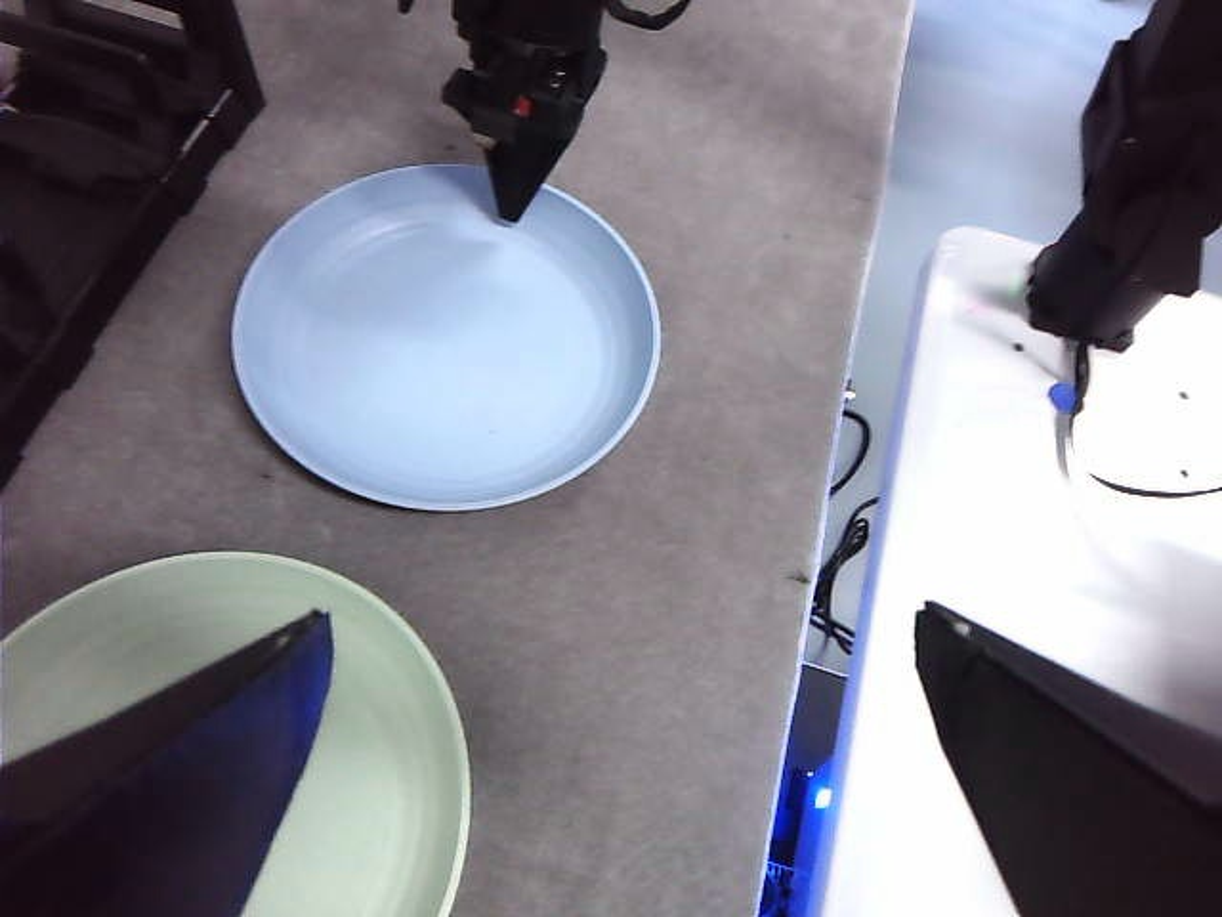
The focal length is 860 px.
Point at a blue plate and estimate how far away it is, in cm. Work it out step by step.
Pixel: (440, 354)
Edge pixels: (233, 338), (659, 338)
Size in pixels = 659 - 233 = 426 px
Actual size: about 20.1 cm
Distance = focal length * actual size / size in pixels = 860 * 20.1 / 426 = 40.6 cm
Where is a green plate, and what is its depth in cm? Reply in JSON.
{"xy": [371, 841], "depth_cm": 33.1}
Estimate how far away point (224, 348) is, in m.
0.425
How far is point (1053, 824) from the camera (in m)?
0.099
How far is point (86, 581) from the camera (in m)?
0.368
